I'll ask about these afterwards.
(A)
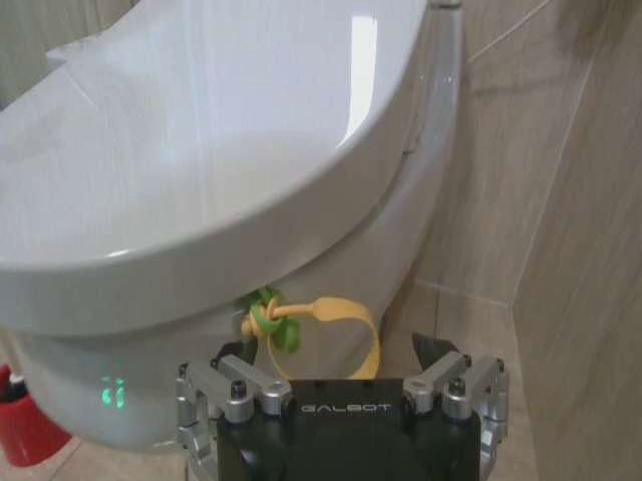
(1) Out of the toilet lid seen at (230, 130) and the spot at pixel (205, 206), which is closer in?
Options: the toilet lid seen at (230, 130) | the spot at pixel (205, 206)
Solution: the spot at pixel (205, 206)
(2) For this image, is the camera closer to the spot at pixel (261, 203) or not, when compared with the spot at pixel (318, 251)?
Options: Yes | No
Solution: Yes
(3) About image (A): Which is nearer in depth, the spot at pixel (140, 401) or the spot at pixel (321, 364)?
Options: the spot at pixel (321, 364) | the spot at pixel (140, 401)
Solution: the spot at pixel (140, 401)
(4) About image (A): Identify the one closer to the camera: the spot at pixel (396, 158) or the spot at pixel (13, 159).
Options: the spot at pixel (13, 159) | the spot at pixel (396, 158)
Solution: the spot at pixel (13, 159)
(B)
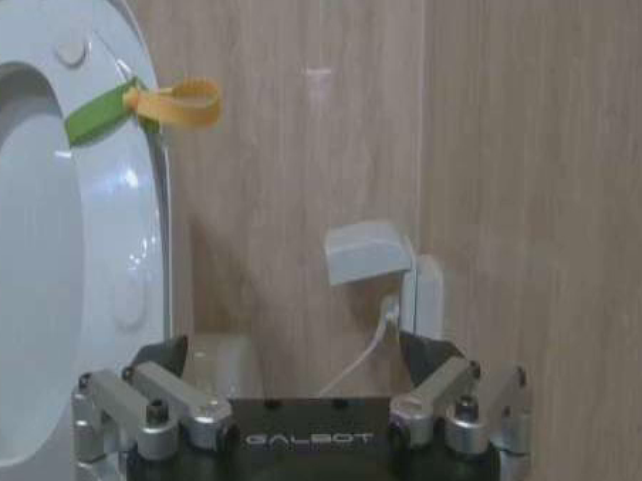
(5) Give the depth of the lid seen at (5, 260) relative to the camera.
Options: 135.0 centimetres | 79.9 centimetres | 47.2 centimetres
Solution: 47.2 centimetres
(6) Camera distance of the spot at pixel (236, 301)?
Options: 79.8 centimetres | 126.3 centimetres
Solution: 79.8 centimetres
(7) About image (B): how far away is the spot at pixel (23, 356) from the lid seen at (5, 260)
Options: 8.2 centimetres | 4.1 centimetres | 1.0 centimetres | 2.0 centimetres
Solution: 8.2 centimetres
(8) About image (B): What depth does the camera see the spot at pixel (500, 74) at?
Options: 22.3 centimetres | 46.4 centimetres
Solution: 46.4 centimetres
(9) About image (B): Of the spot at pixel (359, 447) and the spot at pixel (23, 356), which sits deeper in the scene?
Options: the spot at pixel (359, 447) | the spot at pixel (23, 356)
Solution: the spot at pixel (23, 356)
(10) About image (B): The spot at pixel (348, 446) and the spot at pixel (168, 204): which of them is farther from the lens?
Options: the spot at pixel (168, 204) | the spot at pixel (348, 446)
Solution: the spot at pixel (168, 204)
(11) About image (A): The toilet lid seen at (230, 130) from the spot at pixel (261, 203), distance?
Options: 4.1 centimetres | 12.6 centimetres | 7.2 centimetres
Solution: 7.2 centimetres
